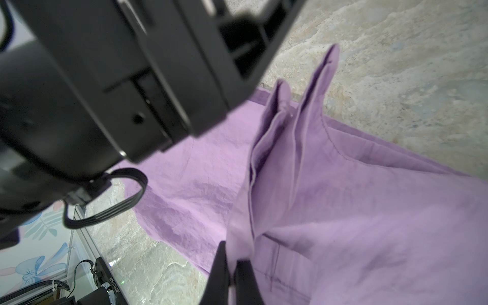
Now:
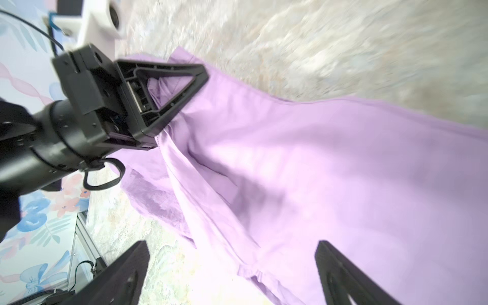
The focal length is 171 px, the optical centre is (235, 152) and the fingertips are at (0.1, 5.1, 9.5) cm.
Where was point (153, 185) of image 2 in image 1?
[163, 201]
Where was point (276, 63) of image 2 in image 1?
[338, 74]
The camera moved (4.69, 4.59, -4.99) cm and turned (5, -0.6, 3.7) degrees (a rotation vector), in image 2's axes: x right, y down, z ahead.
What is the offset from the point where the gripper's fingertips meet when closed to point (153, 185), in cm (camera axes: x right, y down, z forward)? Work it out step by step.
Match in image 1: (163, 201)
Lens distortion: small
With the camera's turn undone = (163, 201) rotated by (-5, 0.6, -3.7) degrees = (167, 222)
Shift in y = 222 - 185 = 37 px
Pixels from centre = 222 - 152 = 70 px
Depth = (focal length * move down - pixels from centre * move ahead) / shift = (171 * 4.59 - 70 * (-4.99)) / 37 = (784.89 - (-349.3)) / 37 = 1134.19 / 37 = 30.7 cm
Right of the camera ≈ -14.8 cm
Down from the camera ≈ 5.5 cm
From the fingertips = (right, down, depth) - fingertips = (-14.8, 5.5, 30.7) - (0.1, 5.1, 9.5) = (-14.9, 0.4, 21.2) cm
Between the fingers? no
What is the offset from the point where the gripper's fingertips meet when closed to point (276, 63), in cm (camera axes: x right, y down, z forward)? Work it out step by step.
Match in image 1: (338, 74)
Lens distortion: small
With the camera's turn undone = (338, 74) rotated by (-5, 0.6, -3.7) degrees = (332, 85)
Shift in x = 332 - 276 = 56 px
Pixels from centre = 332 - 235 = 97 px
Depth = (focal length * move right - pixels from centre * move ahead) / shift = (171 * 4.69 - 97 * (-4.99)) / 56 = (801.99 - (-484.03)) / 56 = 1286.02 / 56 = 23.0 cm
Right of the camera ≈ 5.5 cm
Down from the camera ≈ -11.2 cm
From the fingertips = (right, down, depth) - fingertips = (5.5, -11.2, 23.0) - (0.1, 5.1, 9.5) = (5.4, -16.3, 13.5) cm
Between the fingers? no
